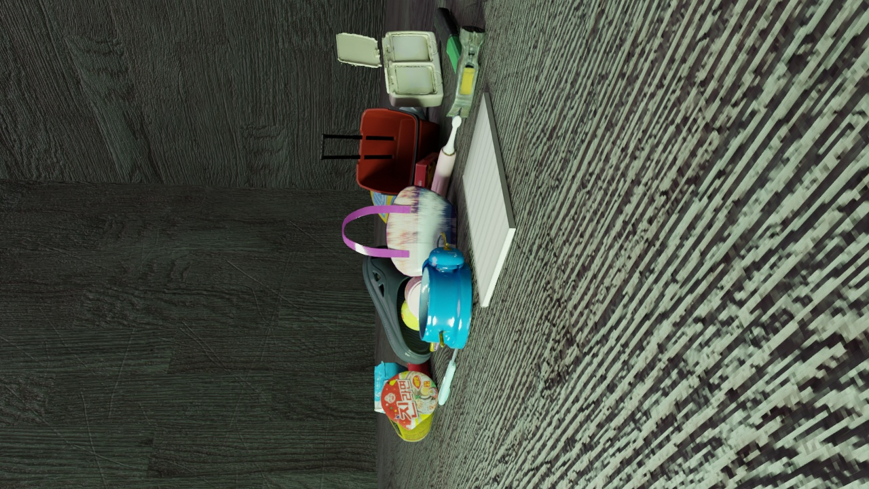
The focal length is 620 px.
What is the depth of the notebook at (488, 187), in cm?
72.6
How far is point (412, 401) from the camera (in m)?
1.068
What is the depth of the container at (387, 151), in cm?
107.1
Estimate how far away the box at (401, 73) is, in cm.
107.5
